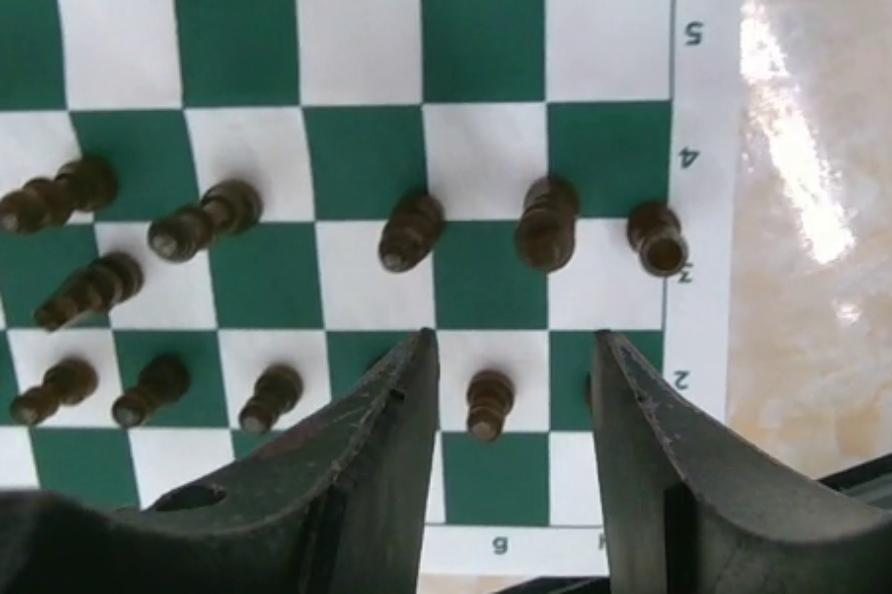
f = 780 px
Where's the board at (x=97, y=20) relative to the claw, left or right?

Left, as far as I can tell.

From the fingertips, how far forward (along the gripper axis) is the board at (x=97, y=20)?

The board at (x=97, y=20): 4.8 inches.

